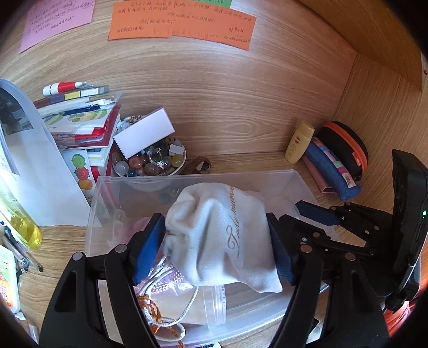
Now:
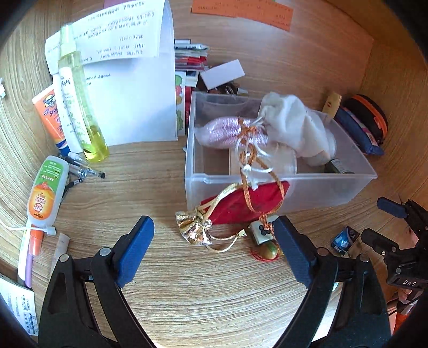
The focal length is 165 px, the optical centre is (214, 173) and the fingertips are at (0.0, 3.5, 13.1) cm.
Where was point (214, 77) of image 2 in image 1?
[132, 142]
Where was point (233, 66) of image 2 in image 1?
[157, 121]
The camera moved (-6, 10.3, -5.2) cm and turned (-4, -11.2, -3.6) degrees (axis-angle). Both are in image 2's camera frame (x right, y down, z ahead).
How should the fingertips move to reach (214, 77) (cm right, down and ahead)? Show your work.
Match in image 1: (132, 142)
Lens distortion: too large to triangulate
Estimated depth: about 24.1 cm
Right of the camera: about 0.0 cm
Down from the camera: about -15.9 cm
From the fingertips = (right, down, depth) - fingertips = (0.0, -15.9, 24.1) - (0.0, 3.5, 13.1) = (0.0, -19.4, 11.0) cm
Between the fingers? no
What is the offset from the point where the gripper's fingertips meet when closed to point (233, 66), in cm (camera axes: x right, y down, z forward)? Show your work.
Match in image 1: (157, 121)
Lens distortion: too large to triangulate
Estimated depth: about 23.2 cm
Right of the camera: about 3.2 cm
Down from the camera: about -17.9 cm
From the fingertips = (right, down, depth) - fingertips = (3.2, -17.9, 23.2) - (0.0, 3.5, 13.1) = (3.2, -21.4, 10.1) cm
Between the fingers? no
